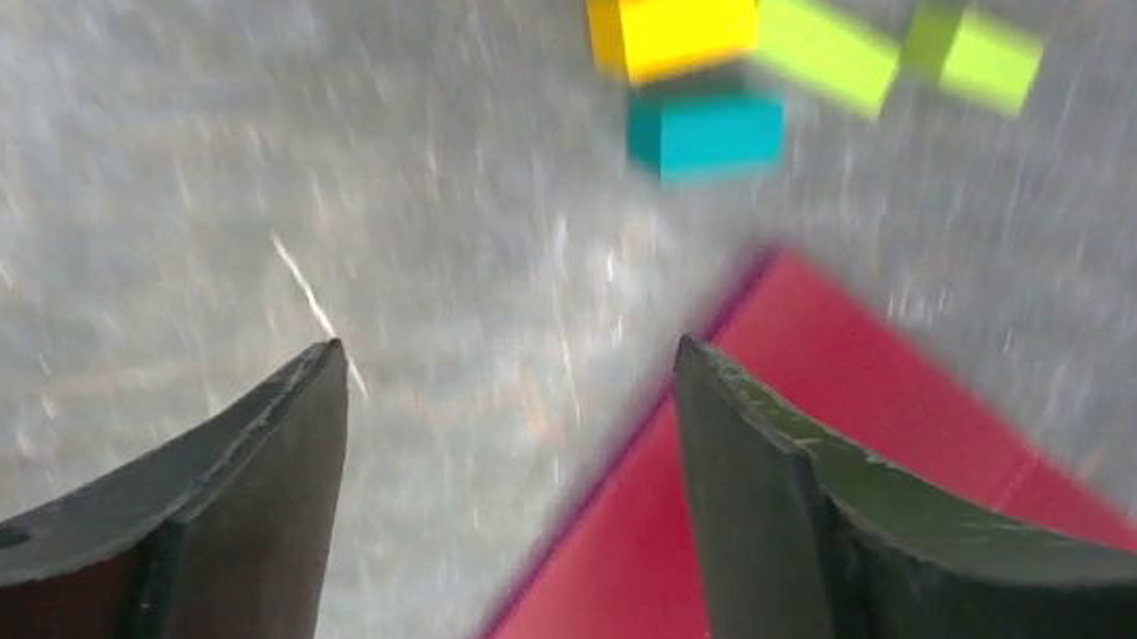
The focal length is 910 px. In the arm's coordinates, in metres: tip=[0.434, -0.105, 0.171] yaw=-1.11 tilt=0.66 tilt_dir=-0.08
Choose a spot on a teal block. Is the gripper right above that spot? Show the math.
Teal block: pixel (701, 134)
Going straight down, the gripper lands at: (327, 161)
Gap right in the image ~ 0.123 m
Gap up in the image ~ 0.004 m
Image right, in the arm's axes = (cos(yaw), sin(yaw)) = (cos(-1.11), sin(-1.11)) = (0.445, -0.896)
Image up, in the arm's axes = (-sin(yaw), cos(yaw)) = (0.896, 0.445)
Move = gap right * image right + gap up * image up = 0.123 * (0.445, -0.896) + 0.004 * (0.896, 0.445) = (0.058, -0.108) m
Target = tip + move = (0.434, -0.105) + (0.058, -0.108) = (0.492, -0.213) m
Distance to move = sqrt(0.058**2 + (-0.108)**2) = 0.123 m
Lined up (within 0.02 m)? 0.123 >= 0.02, so no
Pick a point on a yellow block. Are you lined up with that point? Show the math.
Yellow block: pixel (671, 19)
Going straight down, the gripper lands at: (327, 161)
Gap right in the image ~ 0.107 m
Gap up in the image ~ 0.043 m
Image right, in the arm's axes = (cos(yaw), sin(yaw)) = (cos(-1.11), sin(-1.11)) = (0.445, -0.896)
Image up, in the arm's axes = (-sin(yaw), cos(yaw)) = (0.896, 0.445)
Move = gap right * image right + gap up * image up = 0.107 * (0.445, -0.896) + 0.043 * (0.896, 0.445) = (0.086, -0.077) m
Target = tip + move = (0.434, -0.105) + (0.086, -0.077) = (0.520, -0.182) m
Distance to move = sqrt(0.086**2 + (-0.077)**2) = 0.115 m
Lined up (within 0.02 m)? 0.115 >= 0.02, so no
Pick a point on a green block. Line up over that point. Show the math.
Green block: pixel (818, 49)
Going straight down, the gripper lands at: (327, 161)
Gap right in the image ~ 0.179 m
Gap up in the image ~ 0.030 m
Image right, in the arm's axes = (cos(yaw), sin(yaw)) = (cos(-1.11), sin(-1.11)) = (0.445, -0.896)
Image up, in the arm's axes = (-sin(yaw), cos(yaw)) = (0.896, 0.445)
Move = gap right * image right + gap up * image up = 0.179 * (0.445, -0.896) + 0.030 * (0.896, 0.445) = (0.107, -0.147) m
Target = tip + move = (0.434, -0.105) + (0.107, -0.147) = (0.541, -0.252) m
Distance to move = sqrt(0.107**2 + (-0.147)**2) = 0.182 m
Lined up already (within 0.02 m)? 0.182 >= 0.02, so no
